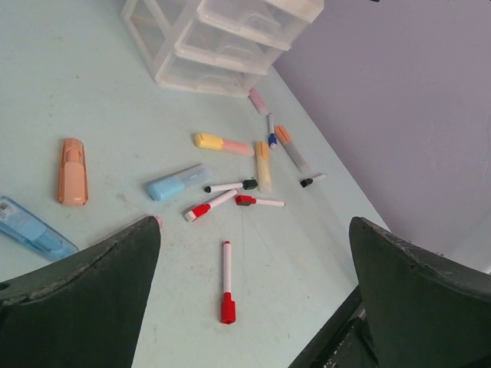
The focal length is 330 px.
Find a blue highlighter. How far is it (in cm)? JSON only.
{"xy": [4, 215], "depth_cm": 27.9}
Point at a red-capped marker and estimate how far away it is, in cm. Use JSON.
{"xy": [229, 307], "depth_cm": 37.5}
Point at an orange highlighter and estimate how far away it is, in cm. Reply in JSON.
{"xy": [72, 180], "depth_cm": 33.5}
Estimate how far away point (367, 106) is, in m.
0.83
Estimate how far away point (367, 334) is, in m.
0.51
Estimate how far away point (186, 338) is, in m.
0.34
